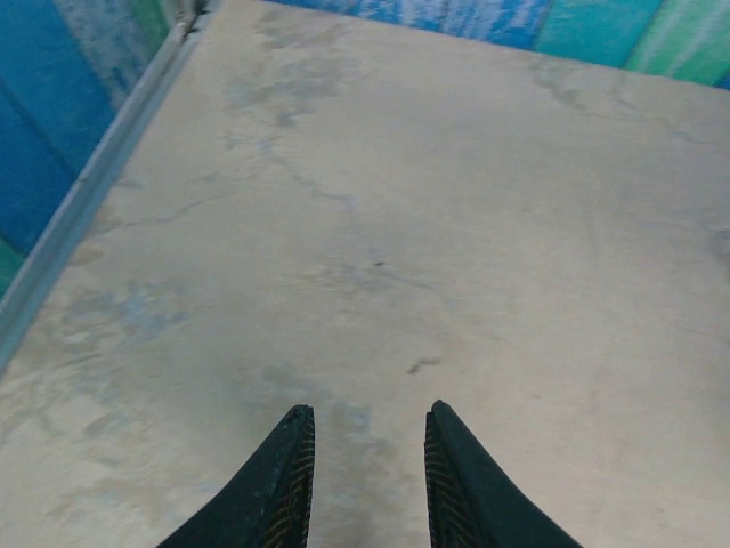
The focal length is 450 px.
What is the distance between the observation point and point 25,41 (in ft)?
1.037

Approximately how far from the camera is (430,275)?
323mm

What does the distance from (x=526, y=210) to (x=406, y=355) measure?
0.510 feet

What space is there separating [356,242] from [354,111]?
0.434 feet

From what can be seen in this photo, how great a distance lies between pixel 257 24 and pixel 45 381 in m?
0.362

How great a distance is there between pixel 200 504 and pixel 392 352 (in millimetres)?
144

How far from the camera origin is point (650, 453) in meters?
0.277

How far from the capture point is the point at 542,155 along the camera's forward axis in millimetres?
378

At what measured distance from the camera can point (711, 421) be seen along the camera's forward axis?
0.942ft

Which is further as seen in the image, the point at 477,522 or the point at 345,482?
the point at 345,482

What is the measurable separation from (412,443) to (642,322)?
0.188 metres

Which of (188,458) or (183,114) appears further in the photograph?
(183,114)

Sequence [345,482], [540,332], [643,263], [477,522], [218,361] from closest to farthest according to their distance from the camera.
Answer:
[477,522]
[345,482]
[218,361]
[540,332]
[643,263]

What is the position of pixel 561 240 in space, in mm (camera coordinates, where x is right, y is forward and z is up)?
(150, 342, 26)

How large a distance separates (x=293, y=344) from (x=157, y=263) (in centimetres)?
11.5

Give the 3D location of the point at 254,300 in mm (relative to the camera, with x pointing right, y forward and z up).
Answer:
(-77, 307, -18)

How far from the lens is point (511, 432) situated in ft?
0.911

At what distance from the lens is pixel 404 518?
0.831 ft

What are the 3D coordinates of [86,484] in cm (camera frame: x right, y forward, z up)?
(-16.1, 25.2, -12.0)

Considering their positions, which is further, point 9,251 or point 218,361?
point 9,251

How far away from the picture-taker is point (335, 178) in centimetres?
35.6

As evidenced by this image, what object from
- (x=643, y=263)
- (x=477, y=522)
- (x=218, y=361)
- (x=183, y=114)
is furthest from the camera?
(x=183, y=114)

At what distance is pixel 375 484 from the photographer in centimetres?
26.0
